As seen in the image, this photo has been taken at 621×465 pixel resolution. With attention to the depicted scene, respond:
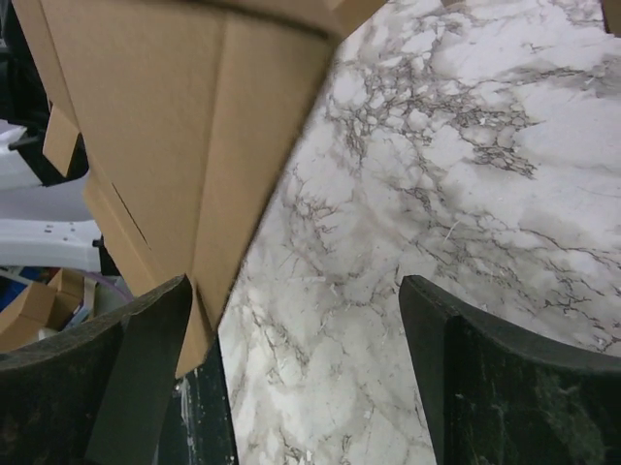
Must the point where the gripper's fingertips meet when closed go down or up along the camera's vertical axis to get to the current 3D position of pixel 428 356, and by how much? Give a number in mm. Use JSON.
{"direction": "down", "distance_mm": 19}

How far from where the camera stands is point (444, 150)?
38.6 centimetres

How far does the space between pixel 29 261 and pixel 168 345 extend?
20.40 inches

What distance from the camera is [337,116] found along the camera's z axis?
0.560 m

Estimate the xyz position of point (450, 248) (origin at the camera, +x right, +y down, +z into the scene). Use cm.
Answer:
(11.9, 1.2, 32.8)

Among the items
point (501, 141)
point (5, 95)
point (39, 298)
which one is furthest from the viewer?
point (39, 298)

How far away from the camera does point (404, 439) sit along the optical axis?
0.278 m

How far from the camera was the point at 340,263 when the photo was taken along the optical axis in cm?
41.1

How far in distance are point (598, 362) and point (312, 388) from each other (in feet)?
1.049

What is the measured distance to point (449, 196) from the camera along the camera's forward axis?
35.4 centimetres

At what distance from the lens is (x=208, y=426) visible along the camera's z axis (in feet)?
1.417

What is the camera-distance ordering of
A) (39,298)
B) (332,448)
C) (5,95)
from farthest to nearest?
(39,298) > (5,95) > (332,448)

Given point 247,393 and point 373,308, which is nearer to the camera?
point 373,308

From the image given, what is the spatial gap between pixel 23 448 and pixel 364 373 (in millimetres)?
292

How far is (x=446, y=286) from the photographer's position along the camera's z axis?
0.313 metres

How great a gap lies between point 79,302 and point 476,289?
2.811ft

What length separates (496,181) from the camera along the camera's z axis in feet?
1.075

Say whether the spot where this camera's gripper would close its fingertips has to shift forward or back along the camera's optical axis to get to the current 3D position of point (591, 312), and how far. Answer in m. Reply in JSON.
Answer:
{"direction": "forward", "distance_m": 0.088}

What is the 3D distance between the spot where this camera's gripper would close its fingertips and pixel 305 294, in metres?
0.281

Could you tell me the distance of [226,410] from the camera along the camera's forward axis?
1.394 ft

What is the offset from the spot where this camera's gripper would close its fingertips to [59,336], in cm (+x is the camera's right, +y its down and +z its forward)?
(-5.1, 0.5, -6.3)

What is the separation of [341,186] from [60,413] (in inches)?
16.68

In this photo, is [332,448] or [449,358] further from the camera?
[332,448]

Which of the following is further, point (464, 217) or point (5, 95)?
point (5, 95)

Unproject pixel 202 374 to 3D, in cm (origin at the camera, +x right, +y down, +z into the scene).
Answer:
(-14.1, 18.0, 48.7)

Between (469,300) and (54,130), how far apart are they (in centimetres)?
31.6

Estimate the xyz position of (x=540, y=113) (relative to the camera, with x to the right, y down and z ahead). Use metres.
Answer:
(0.199, -0.105, 0.330)
